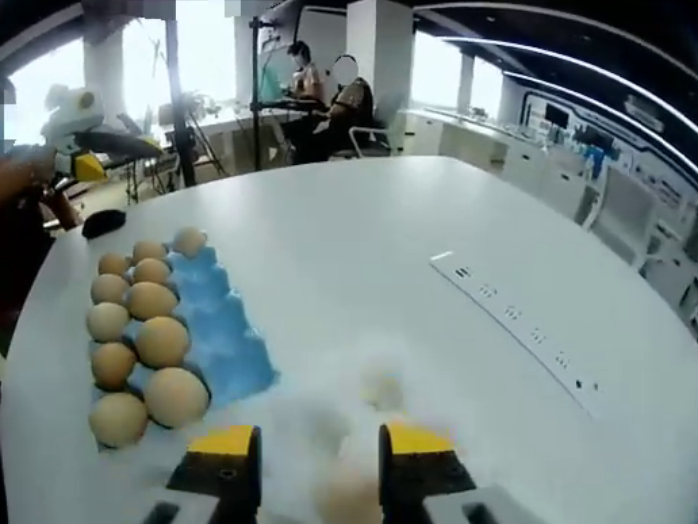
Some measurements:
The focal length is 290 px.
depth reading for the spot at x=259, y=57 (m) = 1.4
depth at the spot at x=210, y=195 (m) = 0.5
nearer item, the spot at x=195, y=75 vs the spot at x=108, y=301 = spot at x=108, y=301
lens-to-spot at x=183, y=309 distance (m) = 0.2
